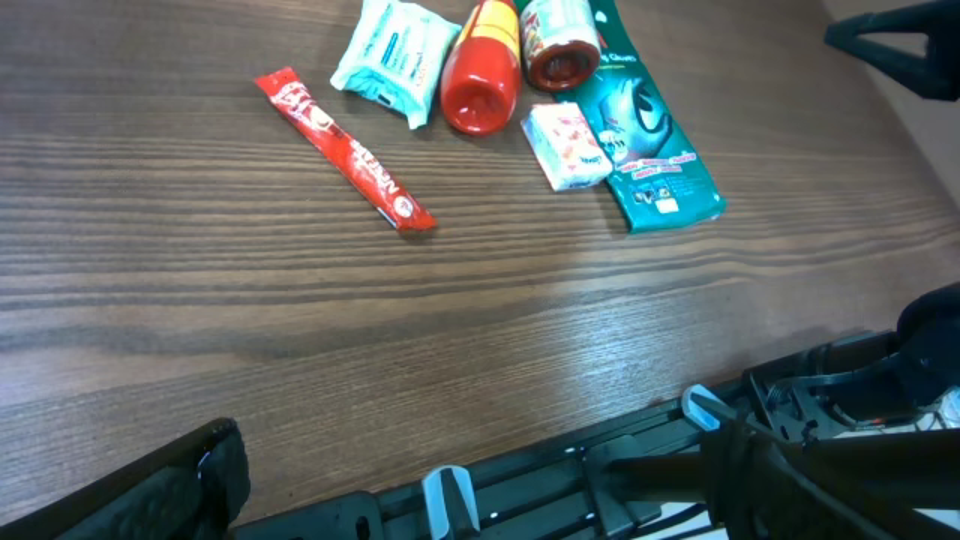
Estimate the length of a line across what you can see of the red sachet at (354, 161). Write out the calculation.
Physical size ≈ 14.7 cm
Opposite edges: (271, 74), (417, 228)
Apparent size = √((417 − 271)² + (228 − 74)²) = 212 px
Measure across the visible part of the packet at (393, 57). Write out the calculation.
Physical size ≈ 6.8 cm
Opposite edges: (352, 40), (439, 77)
Apparent size = √((439 − 352)² + (77 − 40)²) = 95 px
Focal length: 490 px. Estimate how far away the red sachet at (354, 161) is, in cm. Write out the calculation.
Depth = focal length × physical size ÷ apparent size = 490 × 14.7 ÷ 212 = 34.0 cm
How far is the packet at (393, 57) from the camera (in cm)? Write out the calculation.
Depth = focal length × physical size ÷ apparent size = 490 × 6.8 ÷ 95 = 35.1 cm
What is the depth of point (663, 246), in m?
0.438
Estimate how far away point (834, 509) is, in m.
0.064
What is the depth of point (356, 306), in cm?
30.8
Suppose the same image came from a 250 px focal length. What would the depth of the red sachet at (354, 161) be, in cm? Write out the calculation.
Depth = focal length × physical size ÷ apparent size = 250 × 14.7 ÷ 212 = 17.3 cm
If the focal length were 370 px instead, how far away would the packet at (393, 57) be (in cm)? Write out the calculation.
Depth = focal length × physical size ÷ apparent size = 370 × 6.8 ÷ 95 = 26.5 cm
